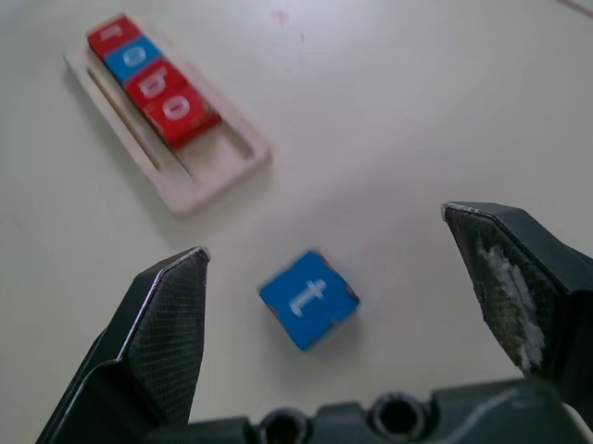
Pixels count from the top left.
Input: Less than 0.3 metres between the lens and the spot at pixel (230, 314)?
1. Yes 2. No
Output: 1.
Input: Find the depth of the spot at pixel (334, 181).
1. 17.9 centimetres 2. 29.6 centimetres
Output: 1.
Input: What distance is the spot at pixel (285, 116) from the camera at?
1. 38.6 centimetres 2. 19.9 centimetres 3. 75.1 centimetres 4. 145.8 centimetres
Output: 2.
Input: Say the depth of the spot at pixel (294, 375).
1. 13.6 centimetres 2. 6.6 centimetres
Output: 1.
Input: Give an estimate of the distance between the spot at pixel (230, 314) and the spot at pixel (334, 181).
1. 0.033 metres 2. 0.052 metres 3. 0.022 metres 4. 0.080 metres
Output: 4.
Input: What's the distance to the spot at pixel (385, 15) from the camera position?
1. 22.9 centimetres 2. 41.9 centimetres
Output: 1.
